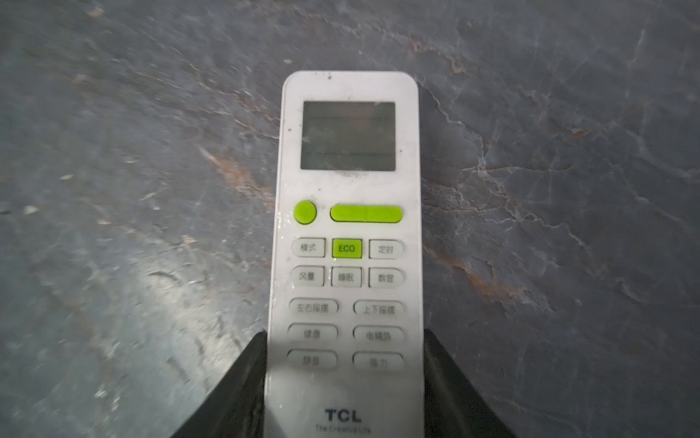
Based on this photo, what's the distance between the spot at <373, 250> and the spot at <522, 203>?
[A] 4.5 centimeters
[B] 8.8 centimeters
B
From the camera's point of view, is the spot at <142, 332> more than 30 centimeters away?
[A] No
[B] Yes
A
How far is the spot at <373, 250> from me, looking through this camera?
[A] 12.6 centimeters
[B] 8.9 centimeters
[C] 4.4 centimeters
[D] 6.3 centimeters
B
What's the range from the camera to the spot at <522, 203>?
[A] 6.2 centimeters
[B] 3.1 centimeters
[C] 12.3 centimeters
C
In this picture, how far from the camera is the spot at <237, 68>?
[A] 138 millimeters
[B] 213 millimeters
A
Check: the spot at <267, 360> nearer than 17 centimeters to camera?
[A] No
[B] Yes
B
